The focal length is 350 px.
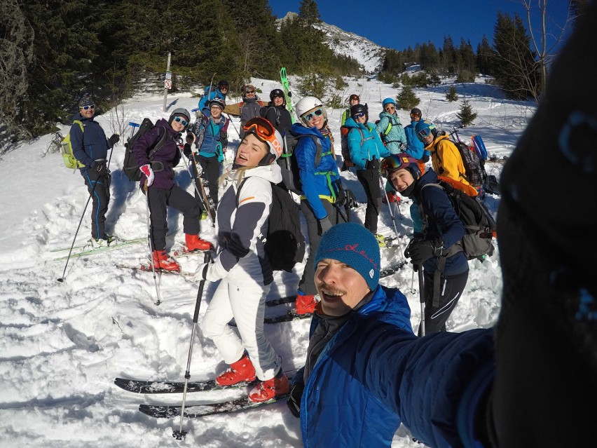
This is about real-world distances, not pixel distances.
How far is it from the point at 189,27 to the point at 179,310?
19.5 meters

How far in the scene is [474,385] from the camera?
61 centimetres

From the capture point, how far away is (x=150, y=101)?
17.9 metres

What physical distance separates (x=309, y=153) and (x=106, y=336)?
3.16 meters

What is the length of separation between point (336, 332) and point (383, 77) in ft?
132

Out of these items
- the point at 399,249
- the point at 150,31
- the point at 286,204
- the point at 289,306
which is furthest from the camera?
the point at 150,31

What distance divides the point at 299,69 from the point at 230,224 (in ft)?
72.8

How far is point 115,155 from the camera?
32.1ft

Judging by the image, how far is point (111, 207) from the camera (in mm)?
7570

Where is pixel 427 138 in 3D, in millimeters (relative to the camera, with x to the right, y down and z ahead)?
(2486, -1653, 6715)

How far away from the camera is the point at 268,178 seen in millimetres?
2961

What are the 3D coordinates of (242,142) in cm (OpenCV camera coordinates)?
(-49, -71, 305)

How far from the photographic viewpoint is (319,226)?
4.40 m

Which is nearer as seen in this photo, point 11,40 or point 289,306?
point 289,306

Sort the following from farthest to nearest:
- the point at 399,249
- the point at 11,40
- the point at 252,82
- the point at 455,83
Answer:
the point at 455,83 → the point at 252,82 → the point at 11,40 → the point at 399,249

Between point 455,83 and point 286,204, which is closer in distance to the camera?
point 286,204

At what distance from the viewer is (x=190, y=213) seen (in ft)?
19.1

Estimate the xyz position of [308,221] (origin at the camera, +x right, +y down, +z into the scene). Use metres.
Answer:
(0.13, -0.04, 4.54)

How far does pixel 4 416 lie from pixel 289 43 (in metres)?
36.4

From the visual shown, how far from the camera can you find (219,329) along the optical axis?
10.2 ft

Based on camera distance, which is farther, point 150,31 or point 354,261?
point 150,31

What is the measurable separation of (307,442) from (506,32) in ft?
31.8

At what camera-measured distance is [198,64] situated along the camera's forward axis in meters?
19.3
